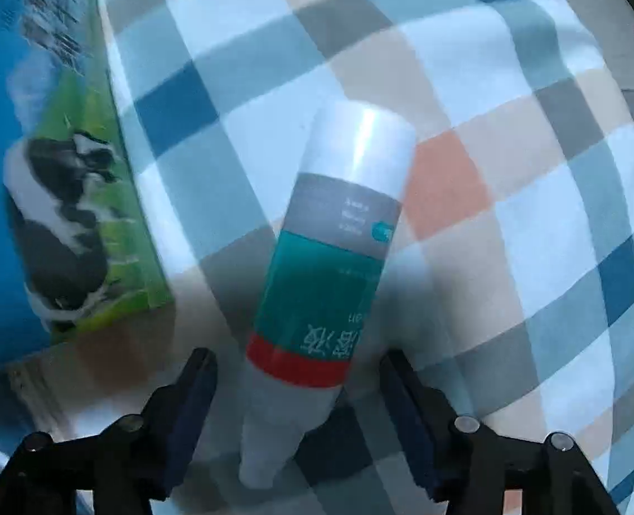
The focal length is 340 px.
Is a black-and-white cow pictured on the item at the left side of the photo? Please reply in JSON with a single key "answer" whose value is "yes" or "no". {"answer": "yes"}
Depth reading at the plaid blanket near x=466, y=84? Estimated at 11.6 cm.
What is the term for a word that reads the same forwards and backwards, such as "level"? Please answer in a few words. A palindrome
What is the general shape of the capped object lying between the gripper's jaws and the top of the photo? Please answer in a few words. Roughly cylindrical, with a narrower end
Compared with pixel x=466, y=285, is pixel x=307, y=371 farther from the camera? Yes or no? No
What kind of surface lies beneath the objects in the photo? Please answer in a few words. A checked fabric
